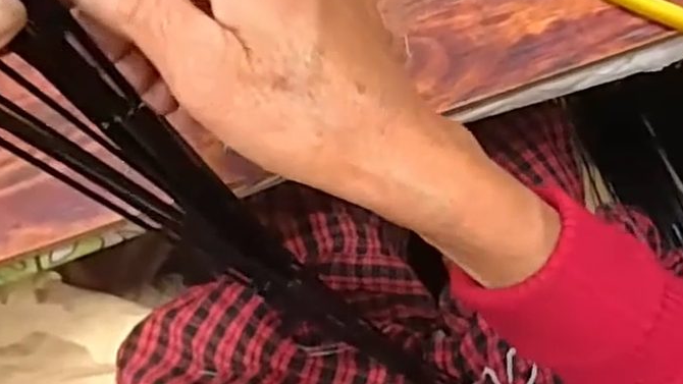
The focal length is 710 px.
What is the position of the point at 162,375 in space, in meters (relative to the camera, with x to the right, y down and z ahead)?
(-0.128, 0.136, 0.590)

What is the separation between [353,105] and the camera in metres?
0.224

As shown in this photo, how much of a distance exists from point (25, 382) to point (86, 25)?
67.7 centimetres

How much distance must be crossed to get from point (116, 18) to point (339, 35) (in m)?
0.068

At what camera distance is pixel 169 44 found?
23.1 centimetres

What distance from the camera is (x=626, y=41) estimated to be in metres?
0.395

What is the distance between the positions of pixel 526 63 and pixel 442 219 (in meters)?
0.206

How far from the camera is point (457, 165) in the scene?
0.230 m

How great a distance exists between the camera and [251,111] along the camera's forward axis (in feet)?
0.749

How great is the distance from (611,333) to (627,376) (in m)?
0.022

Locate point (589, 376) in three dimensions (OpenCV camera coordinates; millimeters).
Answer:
(93, 69, 259)

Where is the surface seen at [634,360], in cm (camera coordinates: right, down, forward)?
(10.4, 6.0, 24.3)

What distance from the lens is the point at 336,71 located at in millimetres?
223

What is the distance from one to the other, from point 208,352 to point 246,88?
0.376 m

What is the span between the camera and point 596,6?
0.401 metres

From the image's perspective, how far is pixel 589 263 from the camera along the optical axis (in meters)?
0.227

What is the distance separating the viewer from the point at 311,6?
0.227m
